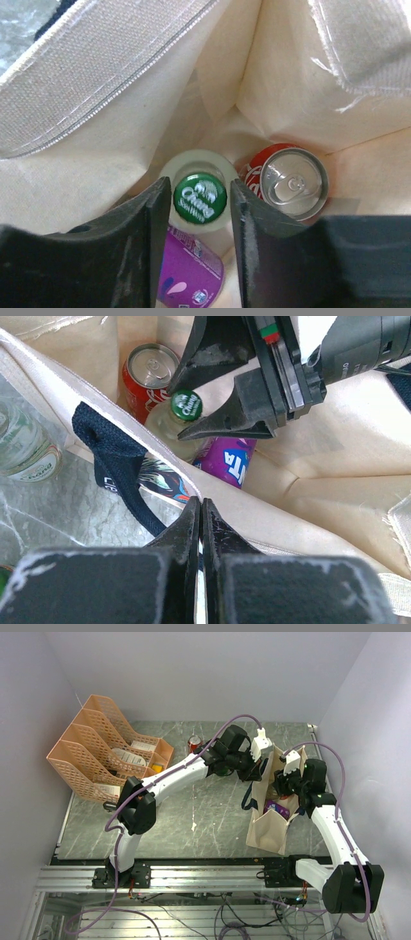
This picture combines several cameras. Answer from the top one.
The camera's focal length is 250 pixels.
The horizontal offset in the image from the tool tip to the purple can at pixel (192,276) is 1 centimetre to the left.
The gap between the jaw tips and the red can at pixel (292,183) is about 7 centimetres.
